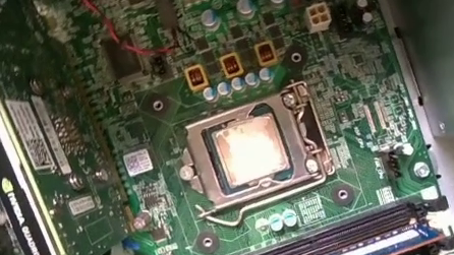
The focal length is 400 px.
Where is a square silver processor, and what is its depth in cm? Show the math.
Location: (251, 150)
Endpoints: (219, 160), (281, 139)
Span in pixels = sqrt((281 - 219)^2 + (160 - 139)^2) = 65 px
Physical span: about 3.3 cm
Distance = focal length * physical span / span in pixels = 400 * 3.3 / 65 = 20.3 cm
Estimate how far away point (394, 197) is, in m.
0.213
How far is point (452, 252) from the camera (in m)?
0.215
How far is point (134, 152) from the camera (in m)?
0.208
